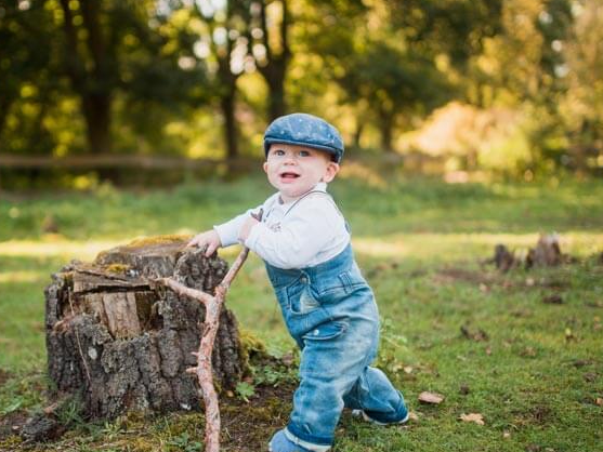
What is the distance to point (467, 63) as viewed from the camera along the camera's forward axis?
25.5m

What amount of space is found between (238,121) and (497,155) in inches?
513

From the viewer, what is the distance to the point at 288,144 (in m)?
3.52

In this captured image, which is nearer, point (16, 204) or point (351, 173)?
point (16, 204)

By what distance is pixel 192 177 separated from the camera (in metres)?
21.6

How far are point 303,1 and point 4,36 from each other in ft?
37.7

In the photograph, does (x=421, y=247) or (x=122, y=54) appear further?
(x=122, y=54)

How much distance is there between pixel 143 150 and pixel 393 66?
1032 cm

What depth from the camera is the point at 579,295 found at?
273 inches

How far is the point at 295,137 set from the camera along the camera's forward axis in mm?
3457

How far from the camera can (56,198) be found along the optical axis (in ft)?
55.4

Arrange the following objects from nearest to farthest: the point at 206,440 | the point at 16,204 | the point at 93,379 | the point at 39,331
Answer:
1. the point at 206,440
2. the point at 93,379
3. the point at 39,331
4. the point at 16,204

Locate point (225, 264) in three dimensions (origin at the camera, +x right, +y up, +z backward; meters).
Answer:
(-0.50, -0.25, -4.18)

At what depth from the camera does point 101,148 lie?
21377 millimetres

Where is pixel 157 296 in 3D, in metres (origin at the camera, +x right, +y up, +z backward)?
(-0.92, -0.45, -4.03)

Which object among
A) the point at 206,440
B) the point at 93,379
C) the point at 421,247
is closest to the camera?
the point at 206,440

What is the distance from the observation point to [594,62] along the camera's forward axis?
17620mm

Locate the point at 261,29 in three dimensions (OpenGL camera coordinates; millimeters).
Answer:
(-1390, 6747, -22038)

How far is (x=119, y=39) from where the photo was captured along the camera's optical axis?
22.1 meters

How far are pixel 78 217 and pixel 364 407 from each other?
428 inches

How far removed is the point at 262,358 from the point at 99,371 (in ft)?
4.32

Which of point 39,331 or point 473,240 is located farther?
point 473,240

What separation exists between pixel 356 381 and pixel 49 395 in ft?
6.69
